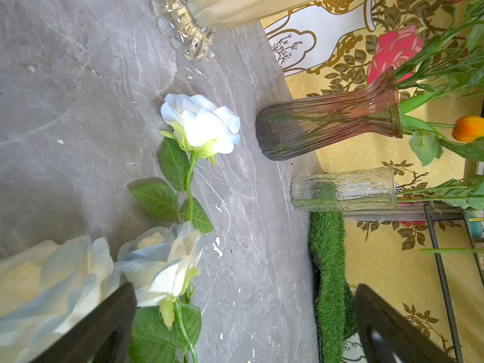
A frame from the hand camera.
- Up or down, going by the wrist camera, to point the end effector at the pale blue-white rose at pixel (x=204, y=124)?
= up
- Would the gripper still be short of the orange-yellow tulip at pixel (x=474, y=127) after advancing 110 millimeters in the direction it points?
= yes
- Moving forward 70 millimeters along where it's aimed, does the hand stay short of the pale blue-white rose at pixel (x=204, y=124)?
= yes
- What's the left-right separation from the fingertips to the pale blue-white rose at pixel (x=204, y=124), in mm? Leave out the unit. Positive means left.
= 35
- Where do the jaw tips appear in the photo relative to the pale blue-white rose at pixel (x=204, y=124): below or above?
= below
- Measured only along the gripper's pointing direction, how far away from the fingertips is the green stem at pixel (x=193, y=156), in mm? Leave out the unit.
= 163
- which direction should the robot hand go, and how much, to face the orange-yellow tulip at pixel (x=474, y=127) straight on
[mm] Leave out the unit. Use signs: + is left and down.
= [-315, -1]
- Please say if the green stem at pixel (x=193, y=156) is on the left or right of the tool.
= left
